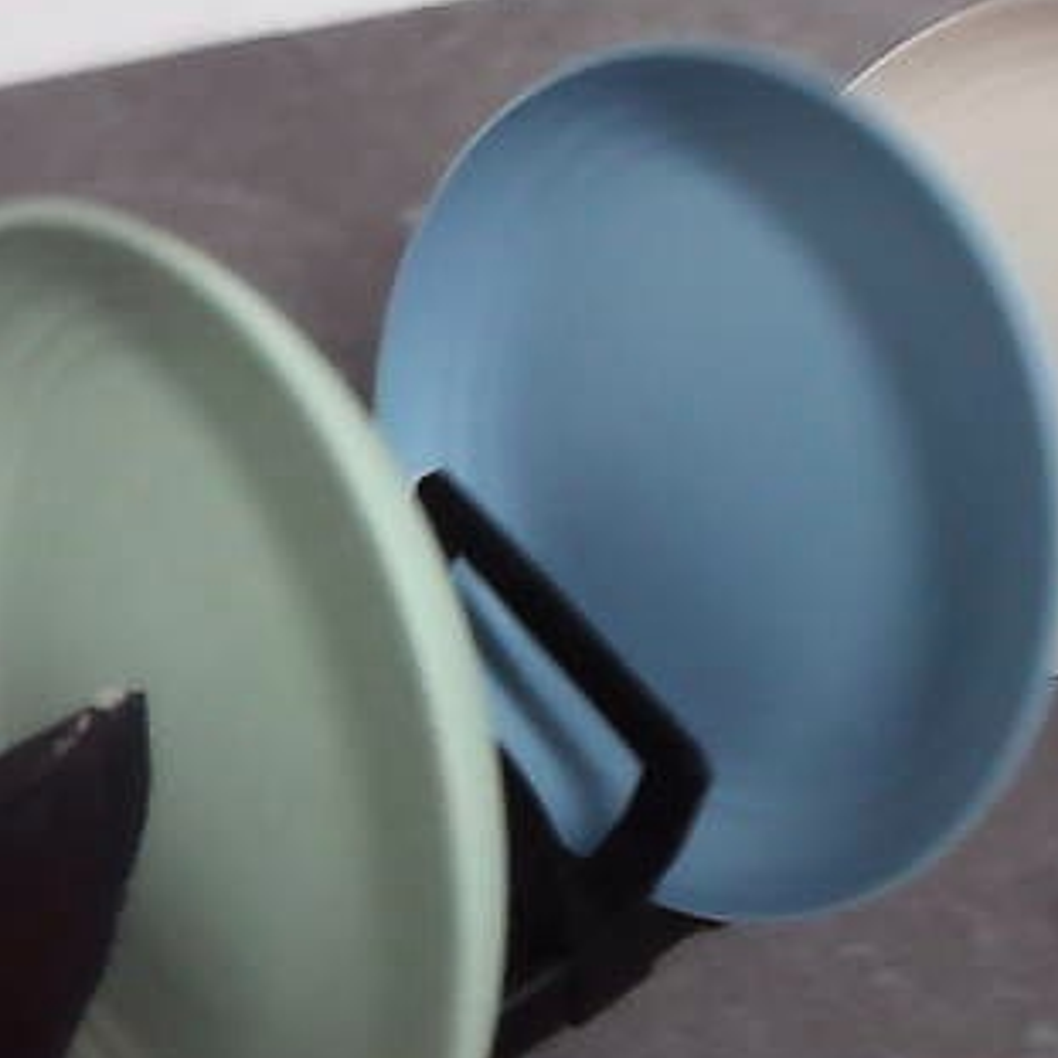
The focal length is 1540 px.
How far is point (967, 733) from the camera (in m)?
0.32
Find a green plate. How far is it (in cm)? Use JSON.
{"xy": [107, 481], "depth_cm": 30.9}
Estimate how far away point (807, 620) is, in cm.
36.3
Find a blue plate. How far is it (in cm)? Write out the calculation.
Location: (702, 335)
Edges: (541, 89), (971, 823)
Span in pixels = √((971 - 541)² + (823 - 89)²) = 851 px
Physical span ≈ 20.0 cm
Depth = focal length × physical span / span in pixels = 1540 × 20.0 / 851 = 36.2 cm
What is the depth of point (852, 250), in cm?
34.5
